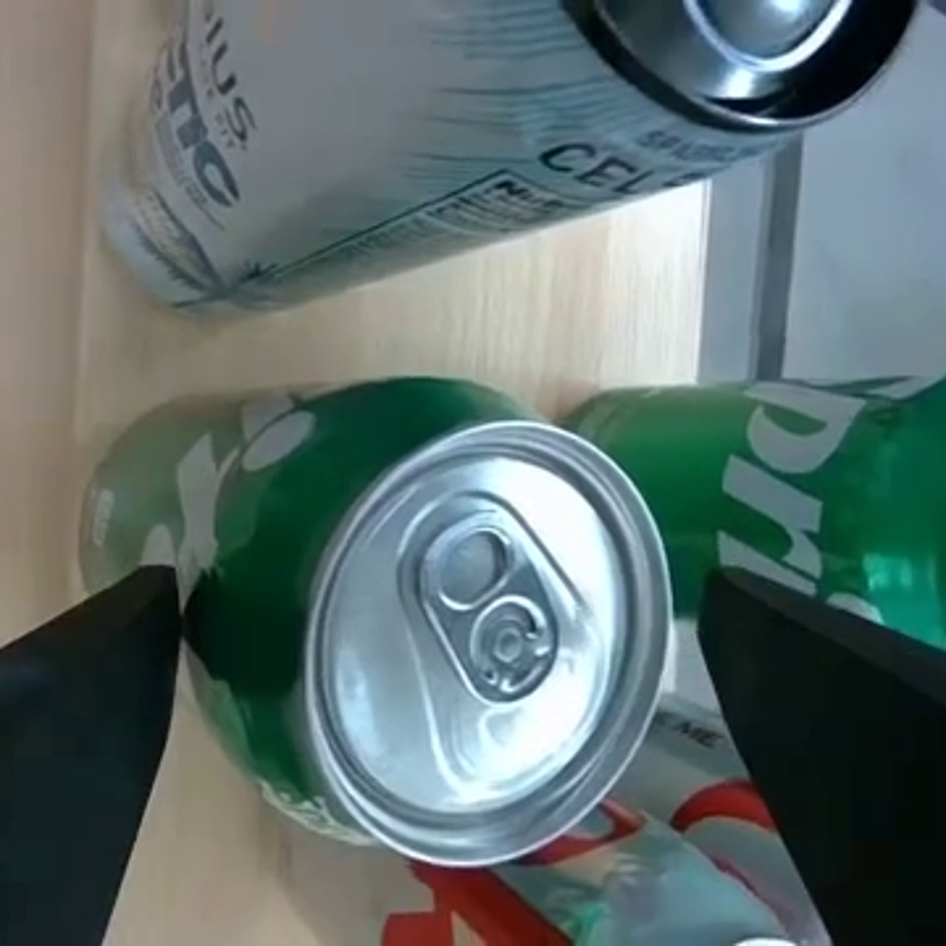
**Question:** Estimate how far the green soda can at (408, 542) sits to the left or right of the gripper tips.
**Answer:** 0.8 cm to the left

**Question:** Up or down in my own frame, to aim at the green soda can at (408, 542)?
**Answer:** up

